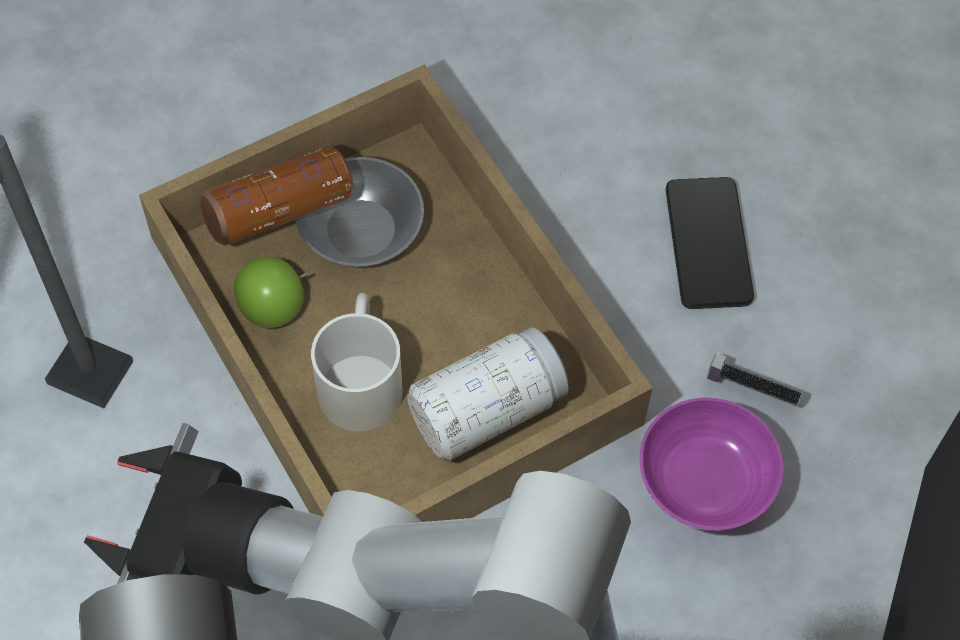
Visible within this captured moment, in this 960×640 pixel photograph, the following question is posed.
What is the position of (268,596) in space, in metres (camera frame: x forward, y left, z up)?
(1.444, 0.180, -0.236)

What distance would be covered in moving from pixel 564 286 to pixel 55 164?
52.5cm

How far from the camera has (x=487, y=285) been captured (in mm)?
1590

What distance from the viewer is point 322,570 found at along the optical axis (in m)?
1.07

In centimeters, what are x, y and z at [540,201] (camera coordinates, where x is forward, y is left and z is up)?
(164.0, -5.9, 11.5)

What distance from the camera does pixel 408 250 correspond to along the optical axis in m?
1.61

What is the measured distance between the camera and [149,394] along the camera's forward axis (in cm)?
153.4

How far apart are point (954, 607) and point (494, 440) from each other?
0.53m

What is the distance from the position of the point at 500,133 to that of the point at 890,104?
39.4 cm

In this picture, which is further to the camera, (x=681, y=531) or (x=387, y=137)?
(x=387, y=137)

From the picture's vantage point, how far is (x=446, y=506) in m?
1.42

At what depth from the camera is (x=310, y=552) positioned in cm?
108.7

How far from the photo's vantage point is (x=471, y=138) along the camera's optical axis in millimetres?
1583

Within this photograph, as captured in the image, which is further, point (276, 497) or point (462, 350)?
point (462, 350)

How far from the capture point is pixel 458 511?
1.45 m

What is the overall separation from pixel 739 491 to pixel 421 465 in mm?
282
